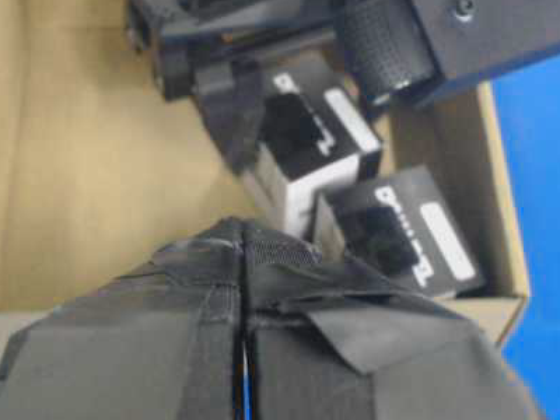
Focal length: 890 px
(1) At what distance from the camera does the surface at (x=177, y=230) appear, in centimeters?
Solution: approx. 40.9cm
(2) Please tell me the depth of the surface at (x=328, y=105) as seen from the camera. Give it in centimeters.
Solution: approx. 36.7cm
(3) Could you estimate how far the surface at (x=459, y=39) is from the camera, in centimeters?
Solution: approx. 28.8cm
